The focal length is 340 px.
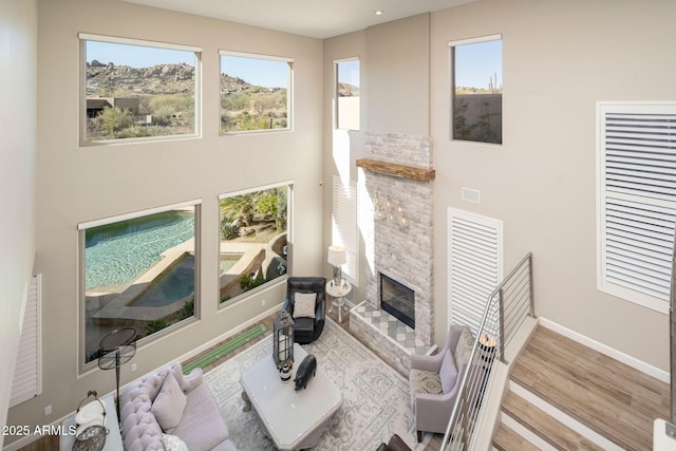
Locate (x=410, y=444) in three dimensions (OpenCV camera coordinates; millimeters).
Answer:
(1088, 3287, 5176)

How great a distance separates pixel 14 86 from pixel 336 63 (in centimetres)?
656

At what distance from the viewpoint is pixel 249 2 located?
18.5 ft

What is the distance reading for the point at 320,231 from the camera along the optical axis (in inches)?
365

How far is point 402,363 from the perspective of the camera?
21.8ft

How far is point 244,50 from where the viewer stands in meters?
7.08

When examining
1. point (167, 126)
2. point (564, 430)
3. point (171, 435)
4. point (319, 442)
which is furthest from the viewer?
point (167, 126)

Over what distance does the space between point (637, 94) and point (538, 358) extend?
10.9ft

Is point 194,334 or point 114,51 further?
point 194,334

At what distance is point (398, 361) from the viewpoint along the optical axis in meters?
6.71

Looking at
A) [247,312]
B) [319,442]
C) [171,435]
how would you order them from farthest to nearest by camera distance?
[247,312] → [319,442] → [171,435]

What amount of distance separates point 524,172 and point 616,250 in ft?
5.01

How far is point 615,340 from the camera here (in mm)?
4332

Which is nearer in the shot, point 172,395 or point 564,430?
point 564,430

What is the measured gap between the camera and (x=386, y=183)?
7266 mm

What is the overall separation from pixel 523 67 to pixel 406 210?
3.06m

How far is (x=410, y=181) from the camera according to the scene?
673 centimetres

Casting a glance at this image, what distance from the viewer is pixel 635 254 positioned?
409 centimetres

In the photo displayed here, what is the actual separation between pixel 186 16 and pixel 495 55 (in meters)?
5.35

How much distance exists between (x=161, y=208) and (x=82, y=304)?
6.44ft

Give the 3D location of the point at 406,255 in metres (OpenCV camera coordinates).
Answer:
(1.38, 0.60, 6.99)

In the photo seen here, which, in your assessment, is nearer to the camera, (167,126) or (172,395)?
(172,395)

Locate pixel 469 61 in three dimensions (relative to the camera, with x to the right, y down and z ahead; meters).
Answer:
(2.17, -2.70, 5.69)
